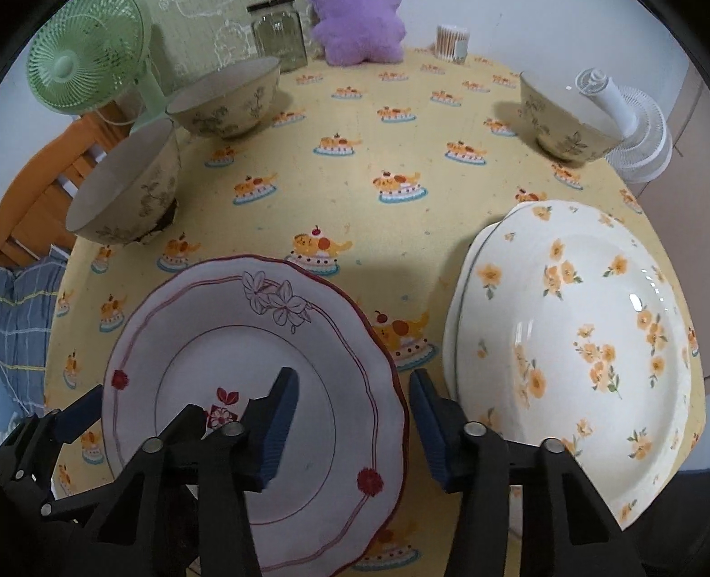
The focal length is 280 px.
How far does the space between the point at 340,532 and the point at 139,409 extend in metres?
0.133

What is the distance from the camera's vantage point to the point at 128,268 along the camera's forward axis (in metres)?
0.186

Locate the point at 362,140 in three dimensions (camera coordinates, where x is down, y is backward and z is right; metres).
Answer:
(-0.132, -0.225, 0.007)

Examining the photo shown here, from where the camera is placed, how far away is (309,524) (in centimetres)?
9.4

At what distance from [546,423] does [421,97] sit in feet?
1.090

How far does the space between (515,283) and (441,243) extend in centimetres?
6.5

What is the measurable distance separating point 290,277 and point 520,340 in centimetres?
11.6

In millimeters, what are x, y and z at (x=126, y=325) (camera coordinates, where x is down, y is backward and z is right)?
(20, -126, -138)

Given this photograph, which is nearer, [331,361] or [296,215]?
[331,361]

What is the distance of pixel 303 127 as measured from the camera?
24.3 centimetres

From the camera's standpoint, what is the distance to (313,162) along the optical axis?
21.5 centimetres

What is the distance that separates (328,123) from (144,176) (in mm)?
180

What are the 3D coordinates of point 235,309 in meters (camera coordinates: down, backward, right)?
(0.011, -0.141, -0.065)

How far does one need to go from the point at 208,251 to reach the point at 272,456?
0.160 m

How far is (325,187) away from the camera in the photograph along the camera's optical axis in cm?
20.0

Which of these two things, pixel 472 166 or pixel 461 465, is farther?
pixel 472 166

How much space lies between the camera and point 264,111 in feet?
0.732

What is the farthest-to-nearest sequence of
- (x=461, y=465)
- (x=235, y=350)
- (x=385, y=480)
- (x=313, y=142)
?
(x=313, y=142)
(x=235, y=350)
(x=385, y=480)
(x=461, y=465)

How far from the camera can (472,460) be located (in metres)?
0.064

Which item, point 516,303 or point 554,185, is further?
point 554,185

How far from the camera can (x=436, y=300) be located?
0.156 m

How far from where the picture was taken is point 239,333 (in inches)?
5.69

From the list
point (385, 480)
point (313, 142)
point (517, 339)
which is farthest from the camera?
point (313, 142)
